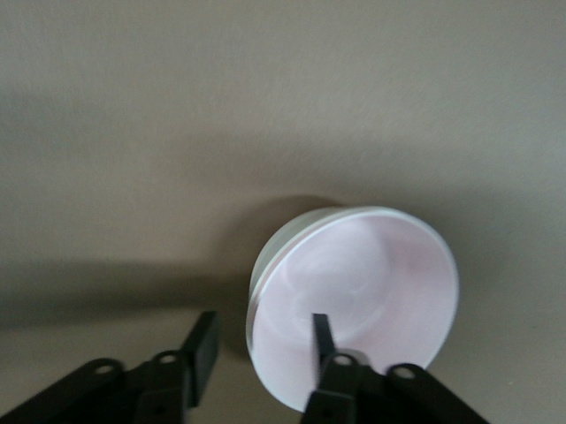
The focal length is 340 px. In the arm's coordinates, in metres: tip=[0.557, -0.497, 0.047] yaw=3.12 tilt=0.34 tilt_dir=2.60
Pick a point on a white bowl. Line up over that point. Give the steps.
White bowl: at (370, 267)
Spot straight below the gripper: (258, 332)
Gap right in the image ≈ 0.076 m
Gap up in the image ≈ 0.017 m
Image right, in the arm's axes = (cos(yaw), sin(yaw)) = (cos(3.12), sin(3.12)) = (-1.000, 0.022)
Image up, in the arm's axes = (-sin(yaw), cos(yaw)) = (-0.022, -1.000)
Move = gap right × image right + gap up × image up = 0.076 × (-1.000, 0.022) + 0.017 × (-0.022, -1.000) = (-0.076, -0.015) m
Goal = tip + move = (0.557, -0.497) + (-0.076, -0.015) = (0.481, -0.512) m
Distance to move = √((-0.076)² + (-0.015)²) = 0.077 m
Lined up before moving (within 0.02 m)? 0.077 ≥ 0.02, so no
